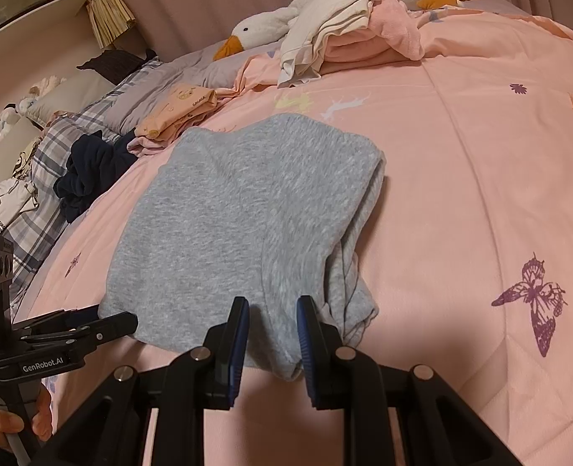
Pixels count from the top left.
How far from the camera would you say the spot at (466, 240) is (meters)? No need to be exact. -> 0.13 m
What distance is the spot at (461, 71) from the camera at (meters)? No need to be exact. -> 0.26 m
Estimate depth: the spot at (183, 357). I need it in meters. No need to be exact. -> 0.07 m
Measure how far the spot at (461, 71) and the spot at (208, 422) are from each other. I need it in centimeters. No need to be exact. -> 50 cm
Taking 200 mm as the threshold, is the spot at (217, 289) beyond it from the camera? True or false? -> false
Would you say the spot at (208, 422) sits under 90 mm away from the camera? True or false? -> false
